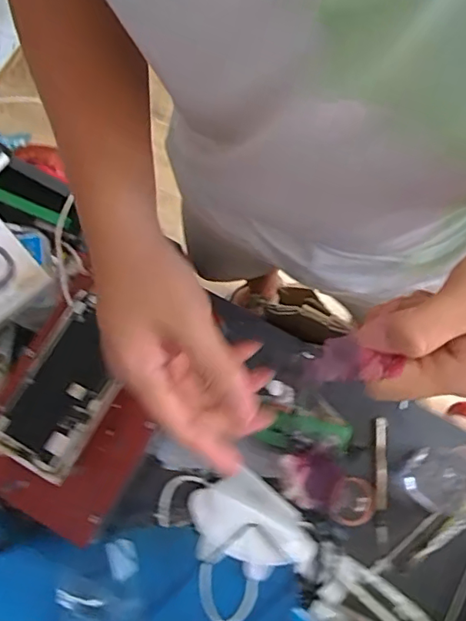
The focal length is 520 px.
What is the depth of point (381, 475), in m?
0.572
